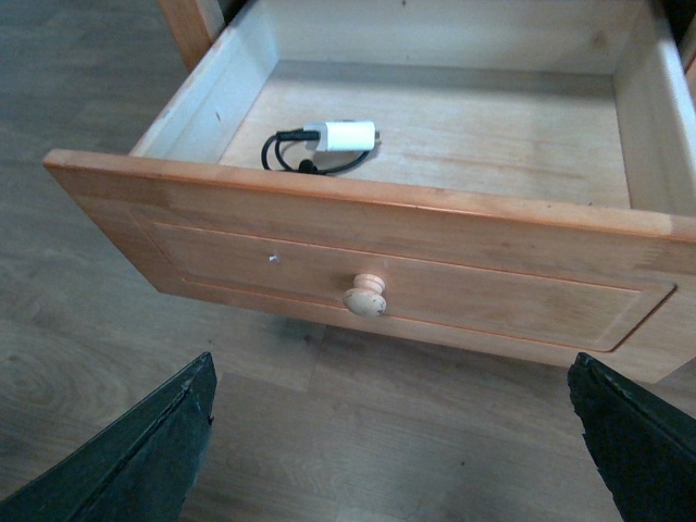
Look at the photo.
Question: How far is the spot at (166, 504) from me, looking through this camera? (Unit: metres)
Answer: 0.078 metres

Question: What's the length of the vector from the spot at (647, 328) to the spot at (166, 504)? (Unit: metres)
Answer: 0.245 metres

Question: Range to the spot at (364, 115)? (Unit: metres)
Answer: 0.401 metres

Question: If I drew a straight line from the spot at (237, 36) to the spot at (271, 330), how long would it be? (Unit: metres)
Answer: 0.395 metres

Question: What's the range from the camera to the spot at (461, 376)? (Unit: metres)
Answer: 0.568 metres

